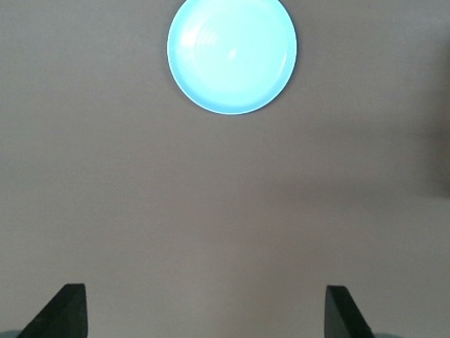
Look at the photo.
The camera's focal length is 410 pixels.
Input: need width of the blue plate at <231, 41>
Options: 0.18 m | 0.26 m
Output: 0.18 m
